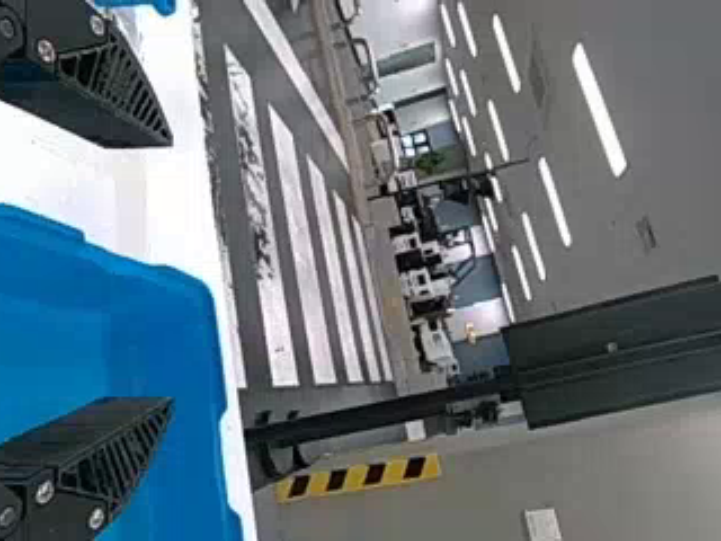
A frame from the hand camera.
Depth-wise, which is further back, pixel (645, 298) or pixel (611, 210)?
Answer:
pixel (611, 210)
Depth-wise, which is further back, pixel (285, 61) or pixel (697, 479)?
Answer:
pixel (285, 61)
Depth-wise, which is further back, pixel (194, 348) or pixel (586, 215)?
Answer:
pixel (586, 215)
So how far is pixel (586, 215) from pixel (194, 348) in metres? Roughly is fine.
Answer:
5.7 meters
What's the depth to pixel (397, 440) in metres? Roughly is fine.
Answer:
5.6 meters
